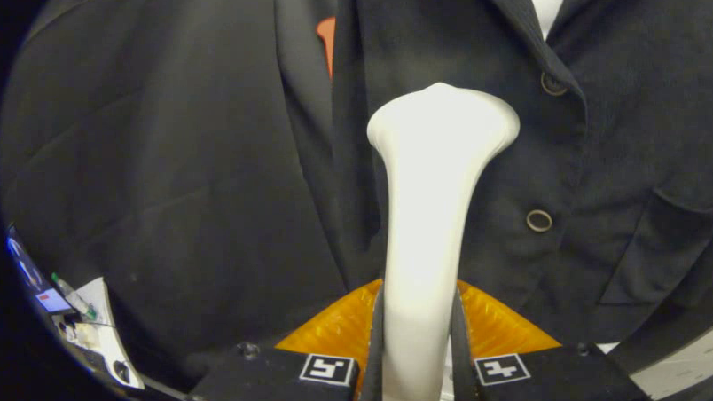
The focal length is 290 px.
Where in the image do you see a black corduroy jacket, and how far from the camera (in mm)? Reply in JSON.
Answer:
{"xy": [627, 112], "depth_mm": 112}

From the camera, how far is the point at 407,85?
19.5 centimetres

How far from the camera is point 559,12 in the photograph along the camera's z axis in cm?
11.2

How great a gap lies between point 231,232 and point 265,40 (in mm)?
646

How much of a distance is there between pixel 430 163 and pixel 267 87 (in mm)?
731

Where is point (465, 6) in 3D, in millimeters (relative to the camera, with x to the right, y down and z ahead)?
(63, -145, 135)

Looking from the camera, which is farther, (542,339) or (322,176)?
(322,176)

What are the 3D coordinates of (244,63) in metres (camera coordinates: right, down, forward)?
(-0.327, -0.398, 0.642)

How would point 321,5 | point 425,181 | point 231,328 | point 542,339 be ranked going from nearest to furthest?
point 542,339, point 425,181, point 321,5, point 231,328

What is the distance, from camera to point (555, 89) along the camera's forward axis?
0.420 ft

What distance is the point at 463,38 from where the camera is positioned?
0.152 m

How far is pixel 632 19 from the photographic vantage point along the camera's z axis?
2.92 inches

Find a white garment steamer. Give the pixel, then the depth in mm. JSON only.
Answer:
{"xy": [428, 219], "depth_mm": 122}

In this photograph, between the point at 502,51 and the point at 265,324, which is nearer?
the point at 502,51

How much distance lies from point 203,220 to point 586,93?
89.9cm

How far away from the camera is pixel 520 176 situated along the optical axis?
177mm

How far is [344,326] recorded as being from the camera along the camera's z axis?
4.06 inches

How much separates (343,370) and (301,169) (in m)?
0.839

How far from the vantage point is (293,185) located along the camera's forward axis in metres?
0.882

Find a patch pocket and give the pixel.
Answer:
[667, 245]
